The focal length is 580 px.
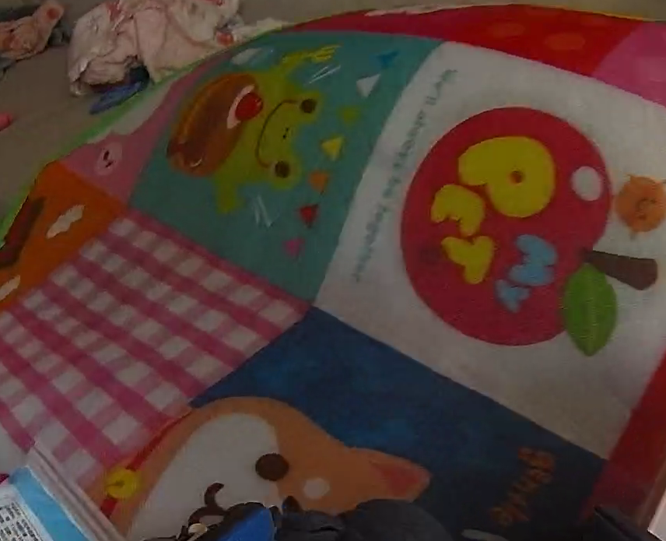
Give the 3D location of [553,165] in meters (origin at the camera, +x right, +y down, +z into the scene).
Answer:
(0.112, -0.058, 0.285)

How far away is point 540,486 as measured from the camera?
25.4cm

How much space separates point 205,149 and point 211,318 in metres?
0.14

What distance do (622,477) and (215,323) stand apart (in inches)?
9.93

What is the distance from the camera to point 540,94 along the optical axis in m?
0.29

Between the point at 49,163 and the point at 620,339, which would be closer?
the point at 620,339

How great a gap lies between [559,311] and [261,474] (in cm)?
17.3

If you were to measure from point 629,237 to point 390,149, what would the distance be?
146 millimetres

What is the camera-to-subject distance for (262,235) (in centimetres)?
38.7

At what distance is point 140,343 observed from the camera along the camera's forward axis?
341 millimetres

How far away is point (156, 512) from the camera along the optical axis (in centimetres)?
24.1

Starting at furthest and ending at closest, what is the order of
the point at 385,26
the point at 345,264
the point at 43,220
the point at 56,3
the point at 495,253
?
the point at 56,3 → the point at 43,220 → the point at 385,26 → the point at 345,264 → the point at 495,253

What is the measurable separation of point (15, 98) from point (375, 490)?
120.4cm

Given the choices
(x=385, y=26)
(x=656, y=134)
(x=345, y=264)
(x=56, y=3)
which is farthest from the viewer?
(x=56, y=3)

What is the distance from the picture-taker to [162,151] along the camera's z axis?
1.460 ft

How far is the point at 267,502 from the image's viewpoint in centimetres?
24.8

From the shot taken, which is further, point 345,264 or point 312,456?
point 345,264

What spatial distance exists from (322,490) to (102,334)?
185mm

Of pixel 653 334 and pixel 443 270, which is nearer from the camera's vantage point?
pixel 653 334

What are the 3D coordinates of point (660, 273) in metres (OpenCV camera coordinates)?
(0.160, -0.003, 0.254)

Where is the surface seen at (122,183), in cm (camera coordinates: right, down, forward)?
(-17.6, -7.7, 46.1)

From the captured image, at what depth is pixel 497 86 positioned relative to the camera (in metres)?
0.31

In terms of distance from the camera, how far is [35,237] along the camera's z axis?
0.45 m
